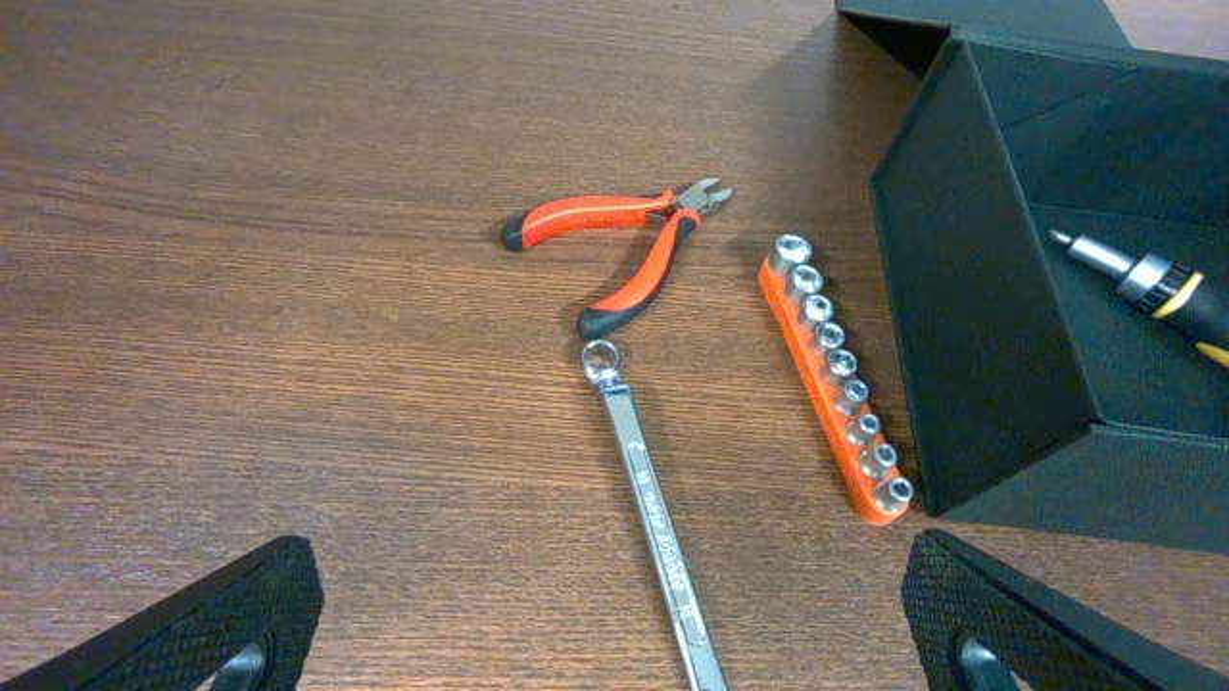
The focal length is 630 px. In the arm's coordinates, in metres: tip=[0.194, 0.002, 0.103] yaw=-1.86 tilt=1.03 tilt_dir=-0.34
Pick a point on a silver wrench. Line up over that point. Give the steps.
Silver wrench: pixel (600, 356)
Spot straight below the gripper: (577, 659)
Gap right in the image ≈ 0.004 m
Gap up in the image ≈ 0.108 m
Image right, in the arm's axes = (cos(yaw), sin(yaw)) = (cos(-1.86), sin(-1.86)) = (-0.285, -0.958)
Image up, in the arm's axes = (-sin(yaw), cos(yaw)) = (0.958, -0.285)
Move = gap right · image right + gap up · image up = 0.004 · (-0.285, -0.958) + 0.108 · (0.958, -0.285) = (0.102, -0.035) m
New position = tip + move = (0.194, 0.002) + (0.102, -0.035) = (0.296, -0.033) m
Distance to move = √(0.102² + (-0.035)²) = 0.108 m
Lined up before moving (within 0.02 m)? 0.108 ≥ 0.02, so no
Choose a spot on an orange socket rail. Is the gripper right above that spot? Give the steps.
Orange socket rail: pixel (820, 392)
Spot straight below the gripper: (577, 659)
Gap right in the image ≈ 0.090 m
Gap up in the image ≈ 0.094 m
Image right, in the arm's axes = (cos(yaw), sin(yaw)) = (cos(-1.86), sin(-1.86)) = (-0.285, -0.958)
Image up, in the arm's axes = (-sin(yaw), cos(yaw)) = (0.958, -0.285)
Move = gap right · image right + gap up · image up = 0.090 · (-0.285, -0.958) + 0.094 · (0.958, -0.285) = (0.064, -0.113) m
New position = tip + move = (0.194, 0.002) + (0.064, -0.113) = (0.258, -0.111) m
Distance to move = √(0.064² + (-0.113)²) = 0.130 m
Lined up (within 0.02 m)? 0.130 ≥ 0.02, so no
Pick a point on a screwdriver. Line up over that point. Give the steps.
Screwdriver: pixel (1172, 290)
Spot straight below the gripper: (577, 659)
Gap right in the image ≈ 0.256 m
Gap up in the image ≈ 0.147 m
Image right, in the arm's axes = (cos(yaw), sin(yaw)) = (cos(-1.86), sin(-1.86)) = (-0.285, -0.958)
Image up, in the arm's axes = (-sin(yaw), cos(yaw)) = (0.958, -0.285)
Move = gap right · image right + gap up · image up = 0.256 · (-0.285, -0.958) + 0.147 · (0.958, -0.285) = (0.068, -0.287) m
New position = tip + move = (0.194, 0.002) + (0.068, -0.287) = (0.262, -0.285) m
Distance to move = √(0.068² + (-0.287)²) = 0.295 m
Lined up before moving (within 0.02 m)? 0.295 ≥ 0.02, so no
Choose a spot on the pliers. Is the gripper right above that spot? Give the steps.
Pliers: pixel (569, 214)
Spot straight below the gripper: (577, 659)
Gap right in the image ≈ -0.011 m
Gap up in the image ≈ 0.176 m
Image right, in the arm's axes = (cos(yaw), sin(yaw)) = (cos(-1.86), sin(-1.86)) = (-0.285, -0.958)
Image up, in the arm's axes = (-sin(yaw), cos(yaw)) = (0.958, -0.285)
Move = gap right · image right + gap up · image up = -0.011 · (-0.285, -0.958) + 0.176 · (0.958, -0.285) = (0.172, -0.040) m
New position = tip + move = (0.194, 0.002) + (0.172, -0.040) = (0.366, -0.038) m
Distance to move = √(0.172² + (-0.040)²) = 0.177 m
Lined up (within 0.02 m)? 0.177 ≥ 0.02, so no
